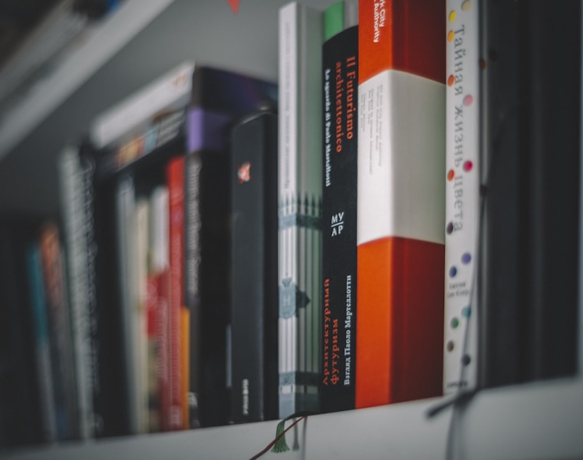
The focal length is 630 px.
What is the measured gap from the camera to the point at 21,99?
1162 millimetres

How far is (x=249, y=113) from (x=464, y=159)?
303 millimetres

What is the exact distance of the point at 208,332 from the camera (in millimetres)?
703

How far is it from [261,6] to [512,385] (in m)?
0.51

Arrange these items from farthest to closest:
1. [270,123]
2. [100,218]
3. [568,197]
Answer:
1. [100,218]
2. [270,123]
3. [568,197]

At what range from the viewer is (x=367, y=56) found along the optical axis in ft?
1.70

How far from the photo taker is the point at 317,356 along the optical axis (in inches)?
22.5

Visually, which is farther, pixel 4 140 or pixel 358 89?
pixel 4 140

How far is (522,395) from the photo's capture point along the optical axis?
1.05ft

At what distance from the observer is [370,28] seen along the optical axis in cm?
52

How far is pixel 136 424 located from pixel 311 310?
17.7 inches

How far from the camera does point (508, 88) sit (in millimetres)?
442

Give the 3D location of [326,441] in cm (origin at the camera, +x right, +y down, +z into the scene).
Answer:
(3, 15, 45)

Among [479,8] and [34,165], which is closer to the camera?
[479,8]

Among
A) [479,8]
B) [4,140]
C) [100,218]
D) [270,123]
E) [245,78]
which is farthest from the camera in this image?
[4,140]

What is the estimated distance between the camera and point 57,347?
3.48 feet

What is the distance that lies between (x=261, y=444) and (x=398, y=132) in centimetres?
28

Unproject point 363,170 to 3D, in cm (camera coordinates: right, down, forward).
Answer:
(6, -5, 51)

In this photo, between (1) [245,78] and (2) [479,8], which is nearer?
(2) [479,8]

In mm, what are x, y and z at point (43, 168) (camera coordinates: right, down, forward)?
(-502, -125, 1268)

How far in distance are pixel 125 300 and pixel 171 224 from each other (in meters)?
0.18

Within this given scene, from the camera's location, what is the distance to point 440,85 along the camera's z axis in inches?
20.2

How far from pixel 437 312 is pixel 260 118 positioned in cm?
27
